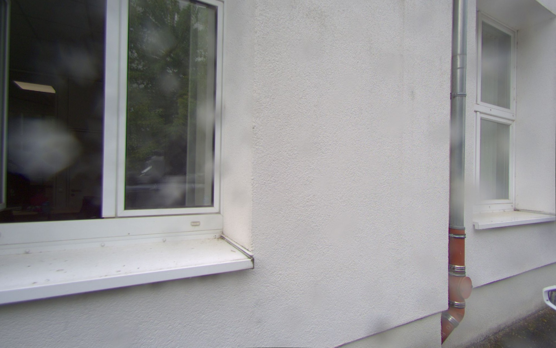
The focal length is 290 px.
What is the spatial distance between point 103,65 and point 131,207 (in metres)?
4.89

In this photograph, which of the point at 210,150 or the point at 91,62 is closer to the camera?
the point at 91,62

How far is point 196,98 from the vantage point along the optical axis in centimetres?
205

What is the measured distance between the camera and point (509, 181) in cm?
373

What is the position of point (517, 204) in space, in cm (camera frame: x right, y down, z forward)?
(304, 34, 366)

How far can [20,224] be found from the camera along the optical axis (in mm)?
3535

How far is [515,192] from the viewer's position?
3.69 metres

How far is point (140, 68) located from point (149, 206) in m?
4.53

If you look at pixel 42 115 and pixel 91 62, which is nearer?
pixel 91 62

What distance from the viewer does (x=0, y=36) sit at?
1.63 metres

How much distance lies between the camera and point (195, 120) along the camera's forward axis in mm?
2038

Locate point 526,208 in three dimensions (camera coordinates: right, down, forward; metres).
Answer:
(3.06, 0.39, 3.55)

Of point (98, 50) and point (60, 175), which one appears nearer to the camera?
point (98, 50)

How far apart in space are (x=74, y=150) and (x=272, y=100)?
528cm

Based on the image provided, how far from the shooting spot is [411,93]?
6.30 feet

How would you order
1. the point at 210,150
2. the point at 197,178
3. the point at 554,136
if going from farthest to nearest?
the point at 554,136 > the point at 197,178 > the point at 210,150

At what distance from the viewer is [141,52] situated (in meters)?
1.48

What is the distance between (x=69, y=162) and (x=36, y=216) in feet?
6.33

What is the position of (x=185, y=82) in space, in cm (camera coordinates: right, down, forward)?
(-71, -67, 215)

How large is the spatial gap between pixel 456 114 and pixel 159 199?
5.05m

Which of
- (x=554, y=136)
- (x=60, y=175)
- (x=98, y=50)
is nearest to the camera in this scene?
(x=98, y=50)

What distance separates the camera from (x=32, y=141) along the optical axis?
23.1 feet

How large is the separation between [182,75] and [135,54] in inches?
20.1
